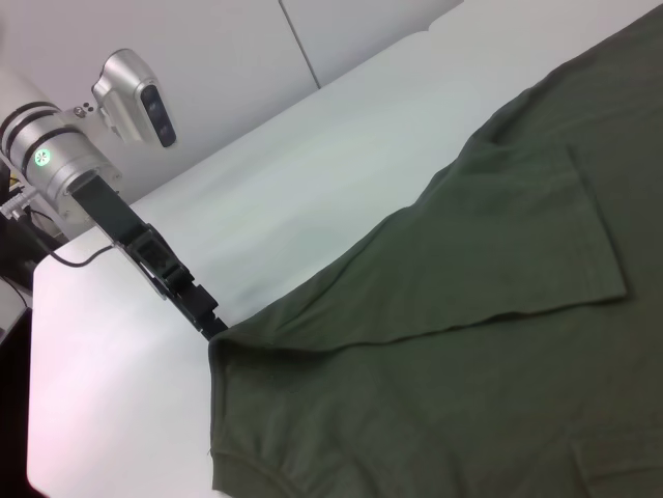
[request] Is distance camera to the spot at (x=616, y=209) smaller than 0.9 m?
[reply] Yes
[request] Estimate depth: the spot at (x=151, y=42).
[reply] 0.783 m
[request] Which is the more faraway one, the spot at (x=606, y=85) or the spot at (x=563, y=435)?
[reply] The spot at (x=606, y=85)
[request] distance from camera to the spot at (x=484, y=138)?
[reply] 0.552 m
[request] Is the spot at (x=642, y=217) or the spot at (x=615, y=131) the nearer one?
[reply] The spot at (x=642, y=217)
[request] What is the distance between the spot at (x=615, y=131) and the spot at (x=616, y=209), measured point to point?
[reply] 0.100 m
